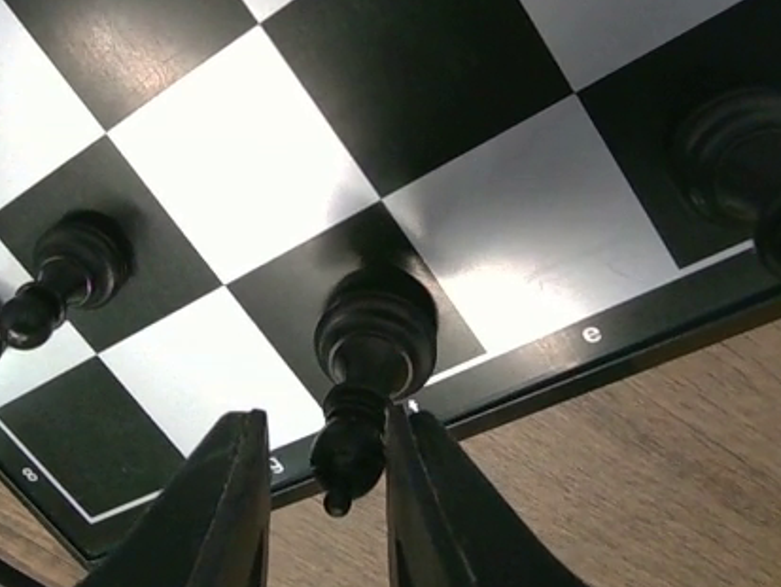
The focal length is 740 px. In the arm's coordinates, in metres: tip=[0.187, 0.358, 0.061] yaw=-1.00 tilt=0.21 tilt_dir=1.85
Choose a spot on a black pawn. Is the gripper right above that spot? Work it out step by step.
Black pawn: pixel (84, 254)
Going straight down, the gripper lands at: (326, 454)
Error right in the picture ~ -0.045 m
Error up in the picture ~ 0.013 m
Picture right, in the arm's axes = (cos(yaw), sin(yaw)) = (cos(-1.00), sin(-1.00)) = (0.540, -0.841)
Picture up, in the arm's axes = (-sin(yaw), cos(yaw)) = (0.841, 0.540)
Move = error right * picture right + error up * picture up = -0.045 * (0.540, -0.841) + 0.013 * (0.841, 0.540) = (-0.013, 0.045) m
New position = tip + move = (0.187, 0.358) + (-0.013, 0.045) = (0.174, 0.403) m
Length of the move = sqrt((-0.013)**2 + 0.045**2) = 0.047 m
Lined up (within 0.02 m)? 0.047 >= 0.02, so no
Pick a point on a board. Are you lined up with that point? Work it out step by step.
Board: pixel (307, 6)
Going straight down, the gripper lands at: (326, 454)
Error right in the picture ~ -0.008 m
Error up in the picture ~ 0.052 m
Picture right, in the arm's axes = (cos(yaw), sin(yaw)) = (cos(-1.00), sin(-1.00)) = (0.540, -0.841)
Picture up, in the arm's axes = (-sin(yaw), cos(yaw)) = (0.841, 0.540)
Move = error right * picture right + error up * picture up = -0.008 * (0.540, -0.841) + 0.052 * (0.841, 0.540) = (0.039, 0.035) m
New position = tip + move = (0.187, 0.358) + (0.039, 0.035) = (0.226, 0.393) m
Length of the move = sqrt(0.039**2 + 0.035**2) = 0.052 m
Lined up (within 0.02 m)? 0.052 >= 0.02, so no
